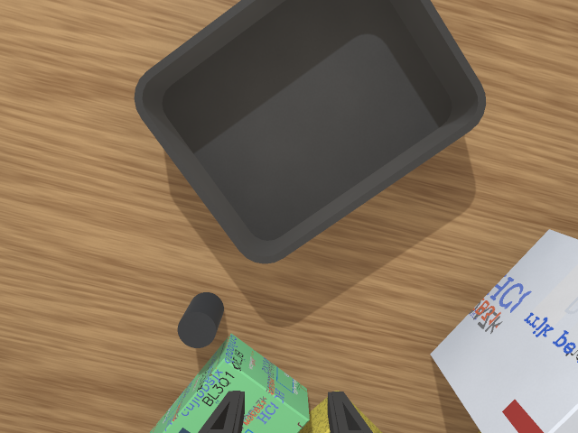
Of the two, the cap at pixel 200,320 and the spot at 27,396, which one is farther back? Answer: The spot at 27,396
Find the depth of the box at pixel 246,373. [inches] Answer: 8.7 in
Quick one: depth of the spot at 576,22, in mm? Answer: 222 mm
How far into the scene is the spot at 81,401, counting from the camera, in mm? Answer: 254 mm
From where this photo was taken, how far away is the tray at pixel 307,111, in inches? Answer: 8.9 in
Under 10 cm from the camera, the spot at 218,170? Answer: No
